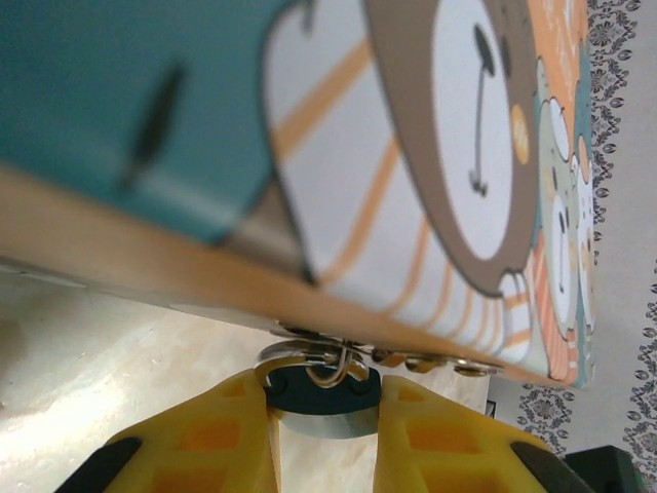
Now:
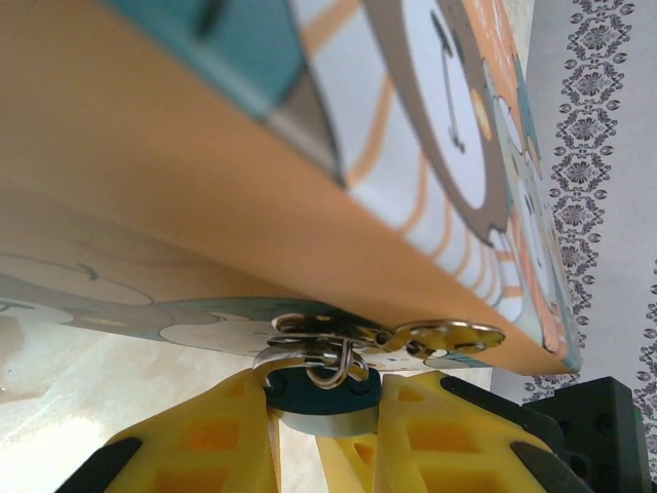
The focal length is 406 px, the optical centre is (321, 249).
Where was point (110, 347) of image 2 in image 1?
[121, 354]
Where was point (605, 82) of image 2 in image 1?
[608, 78]
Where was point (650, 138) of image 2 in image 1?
[652, 135]
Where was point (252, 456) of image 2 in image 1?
on the gripper
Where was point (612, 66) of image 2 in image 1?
[616, 62]
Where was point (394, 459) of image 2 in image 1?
on the gripper
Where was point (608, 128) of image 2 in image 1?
[610, 125]
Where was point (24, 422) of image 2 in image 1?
[25, 440]
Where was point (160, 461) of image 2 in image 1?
on the gripper
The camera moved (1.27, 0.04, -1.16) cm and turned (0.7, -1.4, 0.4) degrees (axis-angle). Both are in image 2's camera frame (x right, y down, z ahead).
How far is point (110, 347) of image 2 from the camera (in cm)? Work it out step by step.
Same point in image 1: (121, 354)
Lens distortion: small
Without the rotation = (121, 354) rotated by (-0.7, 1.4, -0.4) degrees = (133, 359)
Parallax in x = 133 - 110 = 23 px
Pixels from centre = 133 - 321 = -188 px
Depth = (focal length · move right - pixels from centre · move ahead) / parallax = (406 · 1.27 - (-188) · (-1.16)) / 23 = (515.62 - 218.08) / 23 = 297.54 / 23 = 12.9 cm
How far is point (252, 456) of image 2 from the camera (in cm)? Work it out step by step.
Same point in image 1: it moves with the camera, so can't triangulate
Depth by eye ≈ 6.0 cm
